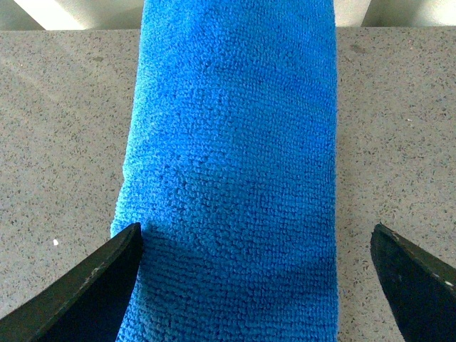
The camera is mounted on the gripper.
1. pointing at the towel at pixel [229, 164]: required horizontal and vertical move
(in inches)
0.3in to the left and 0.9in up
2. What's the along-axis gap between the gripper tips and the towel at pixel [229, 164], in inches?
about 0.4in
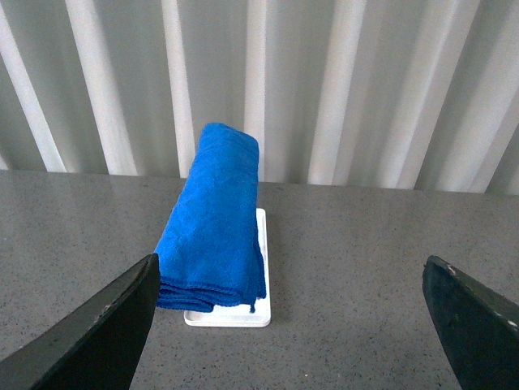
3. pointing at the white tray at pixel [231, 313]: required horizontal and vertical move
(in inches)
1.7in to the left and 10.2in down
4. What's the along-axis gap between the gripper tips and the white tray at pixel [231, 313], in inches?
about 8.1in
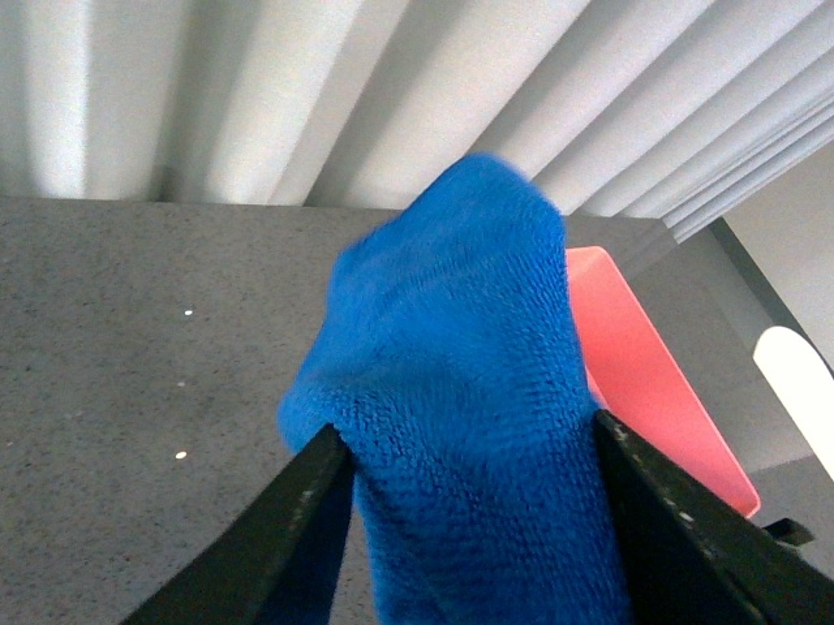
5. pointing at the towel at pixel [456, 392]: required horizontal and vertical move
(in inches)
0.0in to the left and 0.3in up
